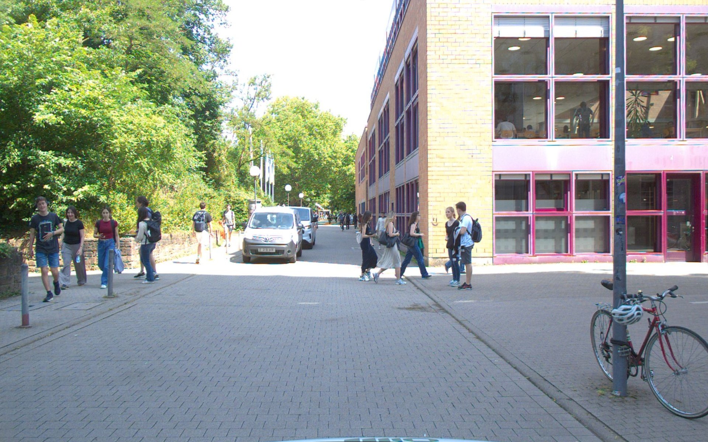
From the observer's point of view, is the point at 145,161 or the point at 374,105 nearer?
the point at 145,161

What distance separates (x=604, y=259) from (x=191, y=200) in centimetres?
1616

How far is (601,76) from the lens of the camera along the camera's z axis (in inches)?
725

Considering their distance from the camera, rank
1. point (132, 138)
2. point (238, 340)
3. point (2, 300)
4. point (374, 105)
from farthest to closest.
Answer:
1. point (374, 105)
2. point (132, 138)
3. point (2, 300)
4. point (238, 340)

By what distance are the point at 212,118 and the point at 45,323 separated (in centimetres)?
3504

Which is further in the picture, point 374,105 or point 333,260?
point 374,105

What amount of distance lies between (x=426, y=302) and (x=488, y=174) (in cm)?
828

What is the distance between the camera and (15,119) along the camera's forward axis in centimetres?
1662

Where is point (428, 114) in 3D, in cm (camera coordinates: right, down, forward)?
(209, -300, 1820)

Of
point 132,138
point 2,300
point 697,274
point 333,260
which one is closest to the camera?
point 2,300

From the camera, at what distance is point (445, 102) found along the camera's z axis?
18216mm

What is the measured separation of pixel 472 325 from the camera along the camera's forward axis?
8.54m

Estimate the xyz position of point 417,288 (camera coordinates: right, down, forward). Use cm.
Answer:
(129, 151, 1325)

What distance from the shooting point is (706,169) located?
18563 millimetres

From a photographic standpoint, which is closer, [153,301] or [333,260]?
[153,301]

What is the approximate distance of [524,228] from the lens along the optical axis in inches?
732

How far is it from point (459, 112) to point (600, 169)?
470cm

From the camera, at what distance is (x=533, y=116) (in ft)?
123

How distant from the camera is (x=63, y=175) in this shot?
16913 mm

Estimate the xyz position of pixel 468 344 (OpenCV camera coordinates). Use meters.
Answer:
(1.34, 1.49, 7.29)

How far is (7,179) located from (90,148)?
91.4 inches

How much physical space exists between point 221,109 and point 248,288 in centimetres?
3207

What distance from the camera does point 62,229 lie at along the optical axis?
1078 centimetres
